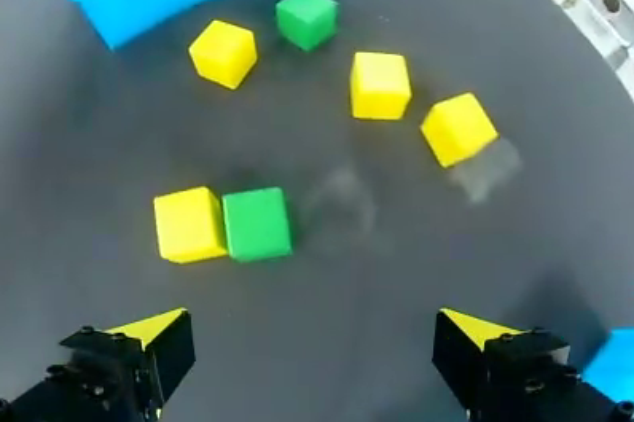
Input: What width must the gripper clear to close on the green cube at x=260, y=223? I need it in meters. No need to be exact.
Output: 0.03 m.
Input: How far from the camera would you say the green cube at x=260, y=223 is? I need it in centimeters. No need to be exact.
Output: 15 cm.
